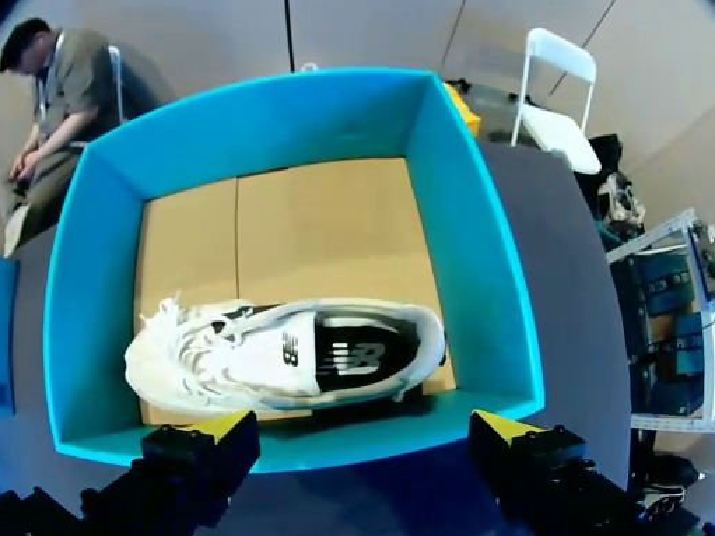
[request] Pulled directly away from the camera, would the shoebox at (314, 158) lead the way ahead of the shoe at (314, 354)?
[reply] yes
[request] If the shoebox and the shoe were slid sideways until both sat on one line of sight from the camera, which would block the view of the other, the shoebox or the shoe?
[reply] the shoe
